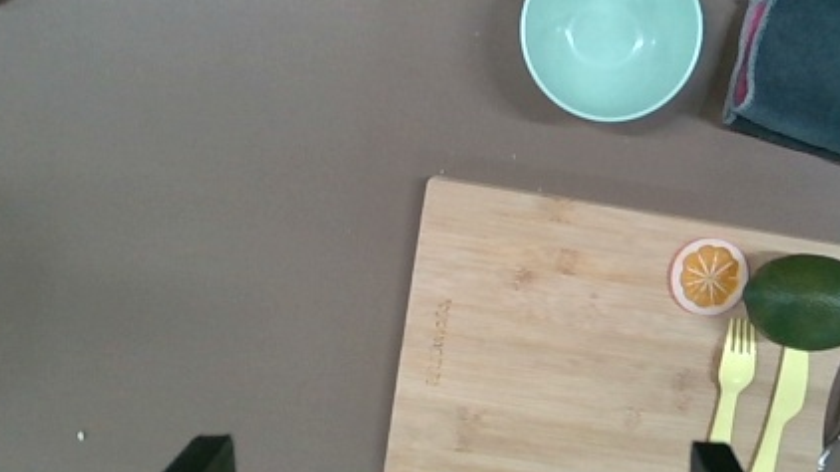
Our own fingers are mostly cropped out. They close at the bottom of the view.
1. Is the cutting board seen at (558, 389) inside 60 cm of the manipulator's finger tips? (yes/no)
Yes.
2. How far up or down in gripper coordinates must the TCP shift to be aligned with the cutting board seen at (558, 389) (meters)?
Down: 0.146 m.
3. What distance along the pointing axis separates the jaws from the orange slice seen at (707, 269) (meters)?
Around 0.394 m.
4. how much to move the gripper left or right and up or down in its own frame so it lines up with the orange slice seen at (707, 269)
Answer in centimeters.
Right: 15.1 cm; down: 5.3 cm.
